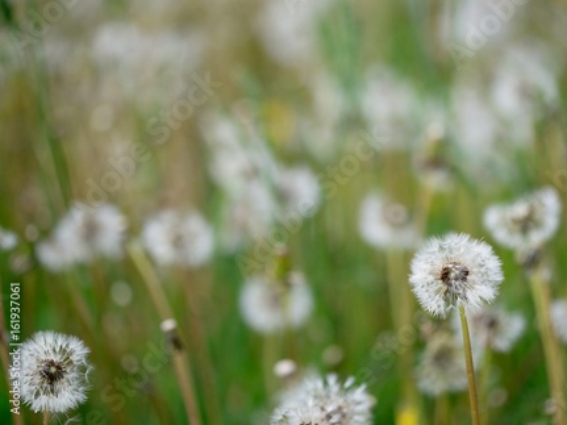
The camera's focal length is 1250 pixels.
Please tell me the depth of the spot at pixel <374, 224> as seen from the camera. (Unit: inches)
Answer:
36
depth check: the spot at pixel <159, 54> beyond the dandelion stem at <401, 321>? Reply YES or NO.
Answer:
YES
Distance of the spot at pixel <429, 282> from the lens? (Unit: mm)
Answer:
582
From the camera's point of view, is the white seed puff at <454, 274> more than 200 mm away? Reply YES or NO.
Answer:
YES
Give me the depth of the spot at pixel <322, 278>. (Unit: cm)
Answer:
96
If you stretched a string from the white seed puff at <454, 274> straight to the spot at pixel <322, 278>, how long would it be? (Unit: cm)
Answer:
39
